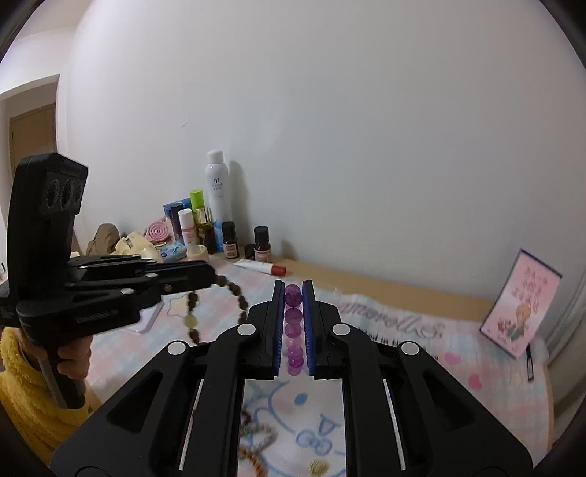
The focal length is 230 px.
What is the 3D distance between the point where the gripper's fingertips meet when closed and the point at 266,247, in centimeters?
34.8

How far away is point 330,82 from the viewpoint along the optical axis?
343mm

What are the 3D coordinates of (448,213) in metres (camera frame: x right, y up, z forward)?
(0.288, 0.034, 0.340)

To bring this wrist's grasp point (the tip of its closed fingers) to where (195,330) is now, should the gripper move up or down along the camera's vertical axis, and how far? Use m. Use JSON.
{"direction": "down", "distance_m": 0.118}

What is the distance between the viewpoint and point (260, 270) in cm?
45.9

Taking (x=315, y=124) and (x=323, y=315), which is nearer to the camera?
(x=323, y=315)

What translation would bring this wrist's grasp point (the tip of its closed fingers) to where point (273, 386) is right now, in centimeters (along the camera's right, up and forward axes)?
(-2.4, -15.7, 10.5)

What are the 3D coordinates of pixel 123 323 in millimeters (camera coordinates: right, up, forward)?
(-79, -43, 78)

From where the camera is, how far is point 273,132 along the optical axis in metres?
0.428

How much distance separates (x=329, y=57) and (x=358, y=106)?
11.6 centimetres

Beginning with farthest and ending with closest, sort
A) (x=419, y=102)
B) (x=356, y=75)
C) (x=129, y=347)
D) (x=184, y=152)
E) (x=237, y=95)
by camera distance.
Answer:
1. (x=184, y=152)
2. (x=237, y=95)
3. (x=356, y=75)
4. (x=419, y=102)
5. (x=129, y=347)

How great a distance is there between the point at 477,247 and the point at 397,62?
1.230ft

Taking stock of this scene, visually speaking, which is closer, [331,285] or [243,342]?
[243,342]

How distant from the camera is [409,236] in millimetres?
390

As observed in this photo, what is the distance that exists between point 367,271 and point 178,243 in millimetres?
456

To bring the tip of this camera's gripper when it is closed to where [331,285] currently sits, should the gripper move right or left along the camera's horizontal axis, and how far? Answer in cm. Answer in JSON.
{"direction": "right", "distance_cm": 7.6}

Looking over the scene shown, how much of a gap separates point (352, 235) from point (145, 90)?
790 mm

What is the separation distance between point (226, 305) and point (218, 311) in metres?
0.019

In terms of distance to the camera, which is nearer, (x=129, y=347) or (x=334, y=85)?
(x=129, y=347)

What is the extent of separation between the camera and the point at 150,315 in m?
0.317

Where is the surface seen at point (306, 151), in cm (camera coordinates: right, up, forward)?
(2.8, 15.7, 41.7)

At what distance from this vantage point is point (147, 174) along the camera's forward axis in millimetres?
661

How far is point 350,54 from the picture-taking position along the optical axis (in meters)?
0.305

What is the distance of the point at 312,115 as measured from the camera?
15.10 inches

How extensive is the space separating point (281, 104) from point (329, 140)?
123mm

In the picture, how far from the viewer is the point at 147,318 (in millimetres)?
310

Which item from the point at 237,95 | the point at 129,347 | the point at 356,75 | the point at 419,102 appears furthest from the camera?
the point at 237,95
